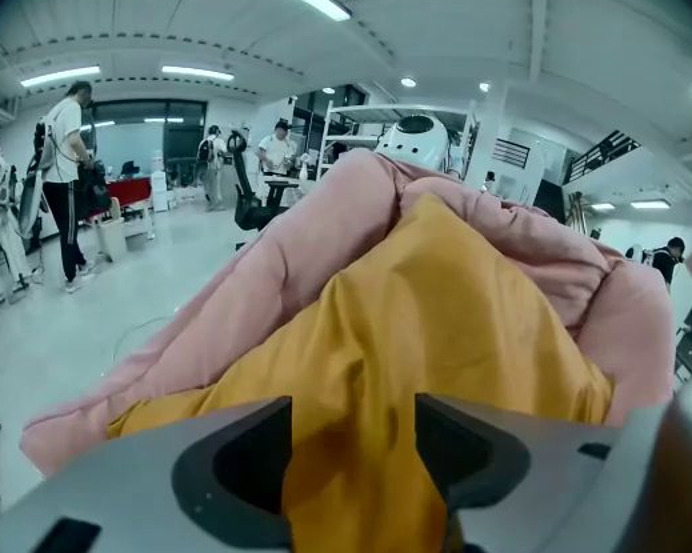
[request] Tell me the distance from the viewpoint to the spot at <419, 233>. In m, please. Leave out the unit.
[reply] 0.196
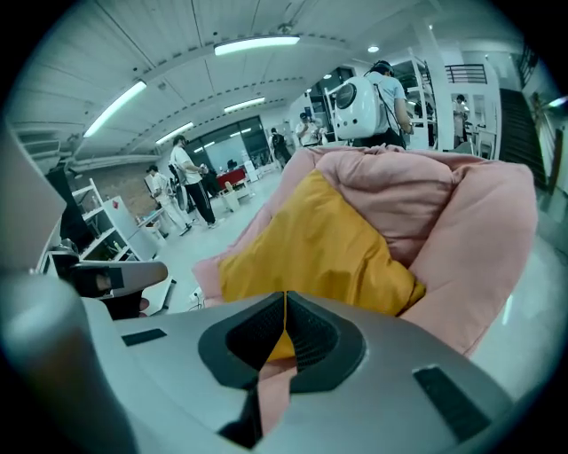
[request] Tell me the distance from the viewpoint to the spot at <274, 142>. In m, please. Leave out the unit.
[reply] 1.808
